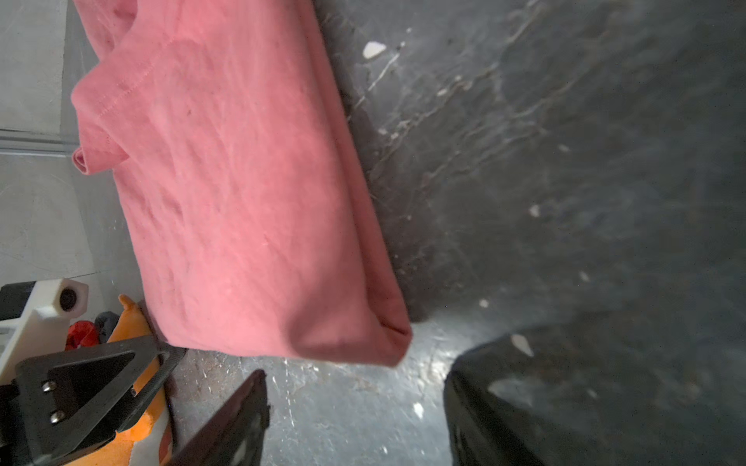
During a left-to-right gripper sweep in the camera's view, is the orange plush toy reached after or before the gripper's present spot?
Before.
Which side should I shove the orange plush toy from, left or right, so it slides out of the frame across the closer side edge?
Right.
Pushing the cloth at pixel (x=213, y=123) from its right side in the image, would it travel toward the edge or the middle of the photo?
The edge.
Counting pixel columns from the left edge, does the cloth at pixel (x=213, y=123) come after the middle column?
No.
